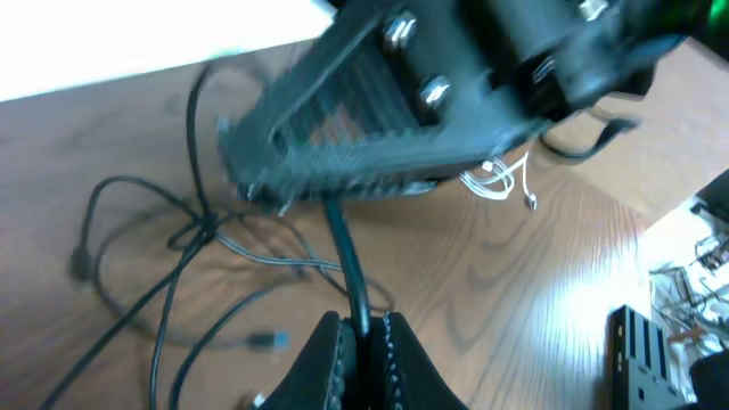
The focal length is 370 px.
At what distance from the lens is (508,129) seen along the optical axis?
4.07 inches

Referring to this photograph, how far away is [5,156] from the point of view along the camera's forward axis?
36.5cm

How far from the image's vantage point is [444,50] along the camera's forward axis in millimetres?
103

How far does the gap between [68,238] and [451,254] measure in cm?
41.4

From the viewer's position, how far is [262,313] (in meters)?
0.344

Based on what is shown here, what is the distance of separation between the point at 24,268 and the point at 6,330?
0.178 feet

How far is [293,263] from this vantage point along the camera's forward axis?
15.56 inches

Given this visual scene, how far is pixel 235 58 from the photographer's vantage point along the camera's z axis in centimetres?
65.3

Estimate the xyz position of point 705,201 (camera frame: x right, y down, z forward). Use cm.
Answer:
(287.1, -3.8, 310.5)

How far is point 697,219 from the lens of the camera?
302.6 centimetres

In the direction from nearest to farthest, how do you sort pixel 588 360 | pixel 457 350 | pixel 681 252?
pixel 457 350, pixel 588 360, pixel 681 252

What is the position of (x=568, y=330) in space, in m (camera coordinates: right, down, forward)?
(0.256, 0.159, 0.466)

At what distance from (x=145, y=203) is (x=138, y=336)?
0.483 ft

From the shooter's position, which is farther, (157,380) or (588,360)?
(588,360)

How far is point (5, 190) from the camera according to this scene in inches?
13.42

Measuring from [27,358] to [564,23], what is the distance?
371 mm

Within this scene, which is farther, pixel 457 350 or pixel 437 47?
pixel 457 350
